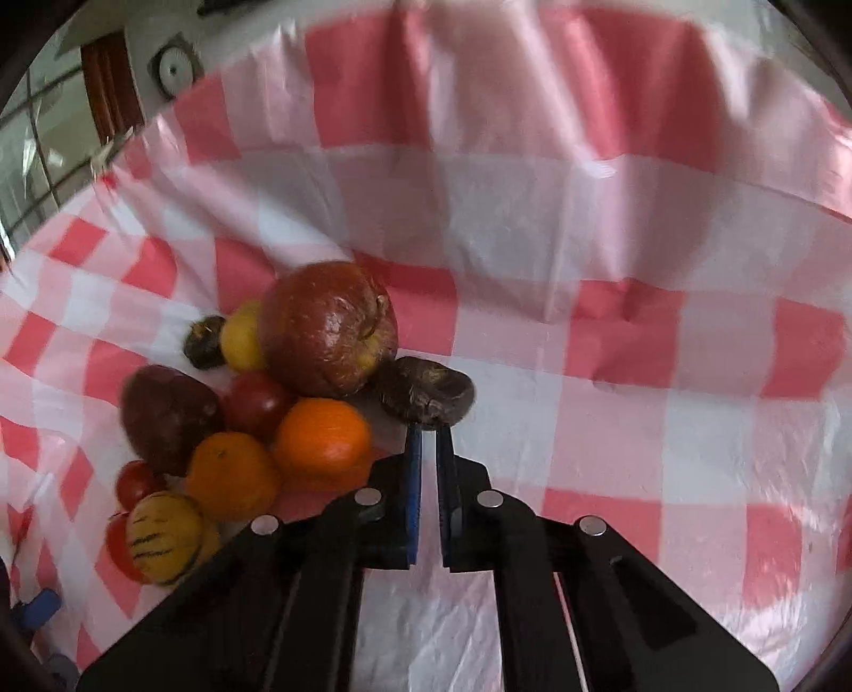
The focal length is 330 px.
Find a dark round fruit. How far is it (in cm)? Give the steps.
Pixel: (427, 393)
Opposite edges: (373, 381), (472, 403)
Apparent span = √((472 − 373)² + (403 − 381)²) = 101 px
Real span ≈ 4.2 cm
Distance from the camera = focal length × real span / apparent span = 330 × 4.2 / 101 = 13.7 cm
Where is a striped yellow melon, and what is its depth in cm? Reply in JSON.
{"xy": [173, 536], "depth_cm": 8.0}
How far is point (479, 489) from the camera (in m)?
0.084
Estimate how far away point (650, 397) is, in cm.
13.1
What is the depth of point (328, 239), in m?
0.157
